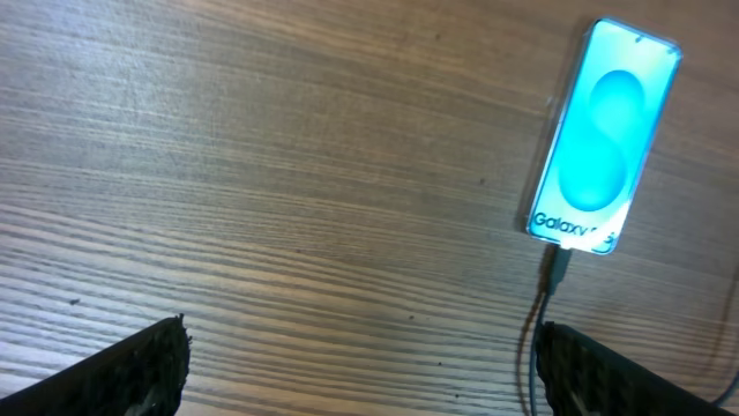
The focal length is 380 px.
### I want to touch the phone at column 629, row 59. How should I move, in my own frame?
The move is 17 cm to the right, 5 cm up and 19 cm forward.

